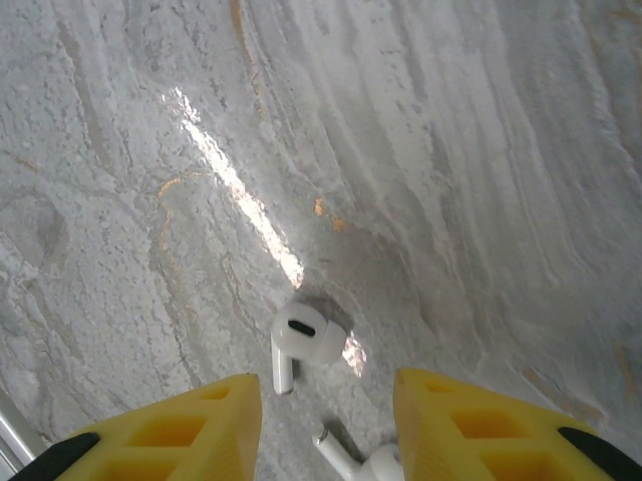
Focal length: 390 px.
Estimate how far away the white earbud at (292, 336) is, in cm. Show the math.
Real span: about 1.8 cm
Endpoints: (277, 313), (309, 361)
Span in the image = sqrt((309 - 277)^2 + (361 - 313)^2) = 58 px
Depth = focal length * real span / span in the image = 390 * 1.8 / 58 = 12.1 cm
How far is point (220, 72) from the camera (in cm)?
10.8
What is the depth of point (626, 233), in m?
0.09
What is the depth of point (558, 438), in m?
0.06
